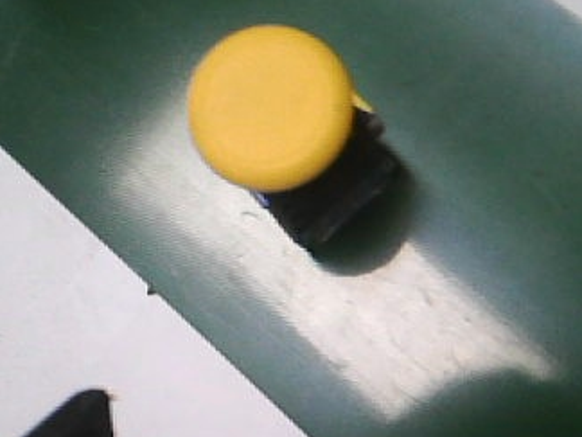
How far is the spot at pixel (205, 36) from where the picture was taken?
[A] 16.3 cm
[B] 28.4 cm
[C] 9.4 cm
B

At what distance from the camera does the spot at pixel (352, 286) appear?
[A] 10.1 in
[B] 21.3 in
A

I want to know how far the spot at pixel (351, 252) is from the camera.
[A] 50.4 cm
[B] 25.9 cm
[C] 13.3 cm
B

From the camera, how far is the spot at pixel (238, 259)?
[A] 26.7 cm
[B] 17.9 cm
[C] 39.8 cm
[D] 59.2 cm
A

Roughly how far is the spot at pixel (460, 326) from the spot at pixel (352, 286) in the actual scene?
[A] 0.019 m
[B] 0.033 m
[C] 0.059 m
B

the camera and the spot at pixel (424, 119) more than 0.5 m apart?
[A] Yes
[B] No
B

